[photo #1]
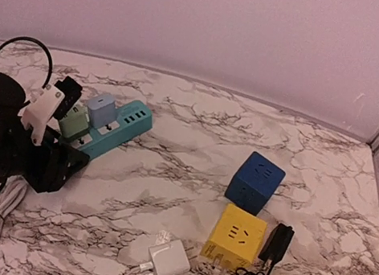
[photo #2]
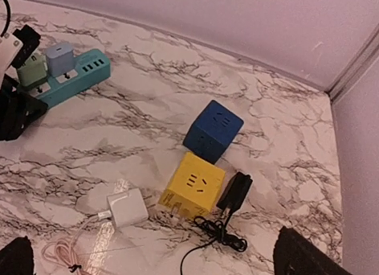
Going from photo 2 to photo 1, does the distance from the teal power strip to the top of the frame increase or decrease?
Increase.
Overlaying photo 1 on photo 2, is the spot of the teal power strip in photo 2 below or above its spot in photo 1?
Above.
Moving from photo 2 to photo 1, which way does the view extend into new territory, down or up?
Up.
